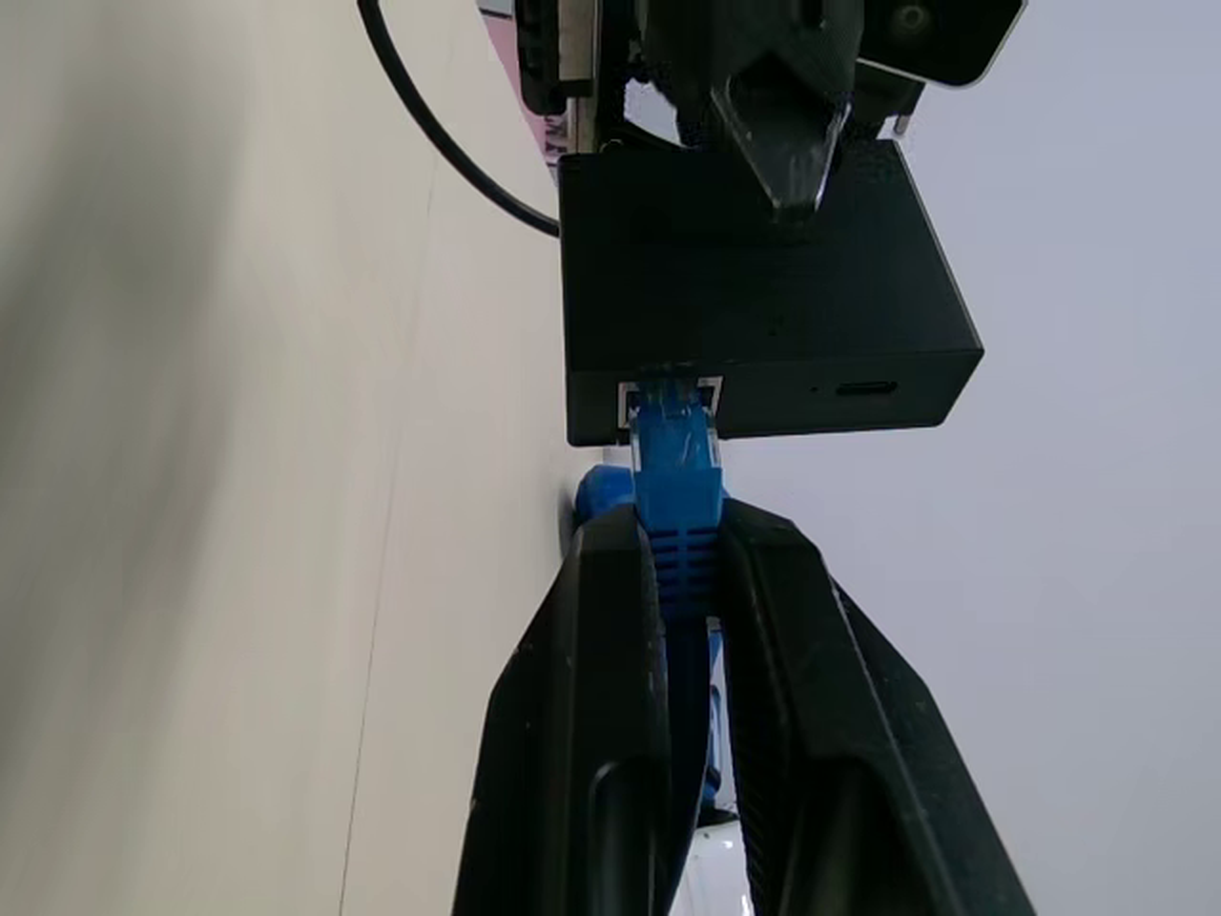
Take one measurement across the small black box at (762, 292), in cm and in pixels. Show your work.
Real span ≈ 5.6 cm
Endpoints: (566, 300), (955, 285)
Apparent span = √((955 − 566)² + (300 − 285)²) = 389 px
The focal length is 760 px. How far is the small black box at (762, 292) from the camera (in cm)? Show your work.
Distance = focal length × real span / apparent span = 760 × 5.6 / 389 = 10.9 cm
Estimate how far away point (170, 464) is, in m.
0.215
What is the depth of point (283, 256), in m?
0.288
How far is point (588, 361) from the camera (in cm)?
10.1
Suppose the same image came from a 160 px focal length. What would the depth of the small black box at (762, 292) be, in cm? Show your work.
Distance = focal length × real span / apparent span = 160 × 5.6 / 389 = 2.3 cm
